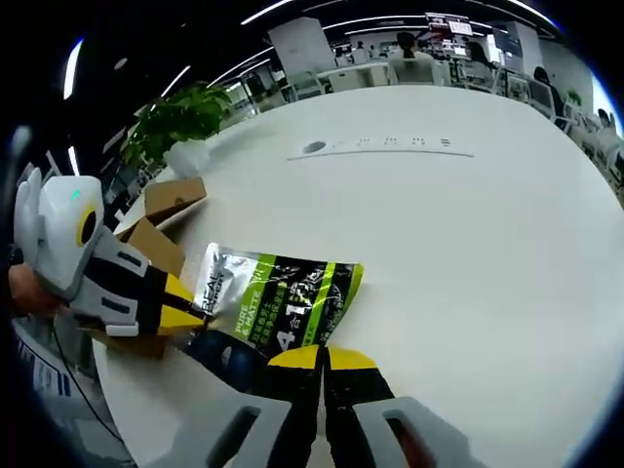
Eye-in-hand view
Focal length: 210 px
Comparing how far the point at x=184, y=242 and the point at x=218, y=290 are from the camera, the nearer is the point at x=218, y=290.
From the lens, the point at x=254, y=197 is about 11.0 in away.
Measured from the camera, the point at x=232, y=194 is 12.4 in away.
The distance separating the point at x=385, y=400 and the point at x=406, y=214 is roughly 6.1 in.
